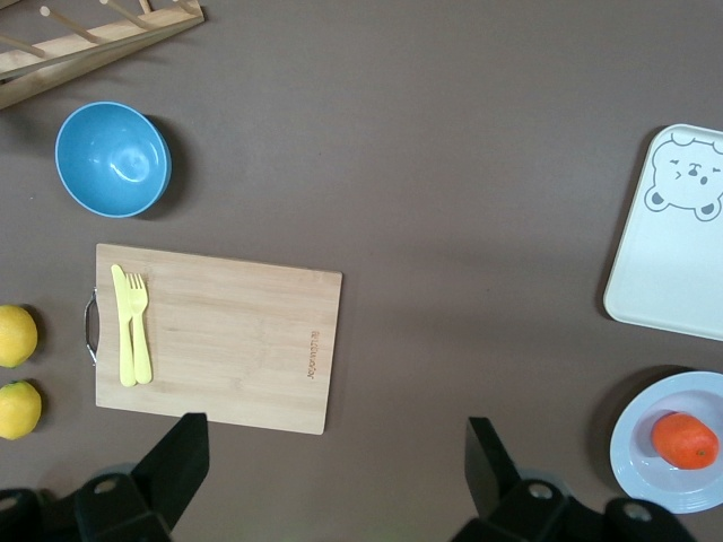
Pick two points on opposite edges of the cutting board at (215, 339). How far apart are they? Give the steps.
True size: about 32.5 cm
Edges: (99, 325), (332, 354)
Size in pixels = sqrt((332 - 99)^2 + (354 - 325)^2) = 235 px
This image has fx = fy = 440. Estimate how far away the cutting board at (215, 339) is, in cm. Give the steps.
Depth = focal length * true size / size in pixels = 440 * 32.5 / 235 = 60.9 cm
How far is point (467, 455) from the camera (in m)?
0.15
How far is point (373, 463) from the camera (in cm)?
65.0
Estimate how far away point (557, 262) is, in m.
0.59
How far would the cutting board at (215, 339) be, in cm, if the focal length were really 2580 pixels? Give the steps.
Depth = focal length * true size / size in pixels = 2580 * 32.5 / 235 = 356.8 cm
